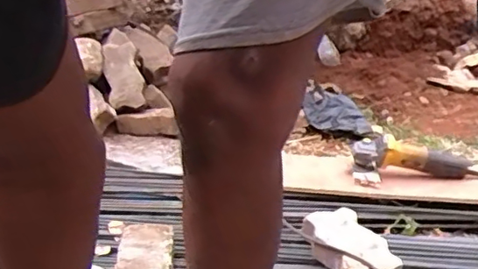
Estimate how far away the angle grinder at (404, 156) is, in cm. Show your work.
Endpoints: (352, 173), (473, 163)
Real size ≈ 29.7 cm
Size in the image = √((473 - 352)² + (173 - 163)²) = 121 px
Focal length ≈ 570 px
Depth = focal length · real size / size in the image = 570 · 29.7 / 121 = 139.9 cm
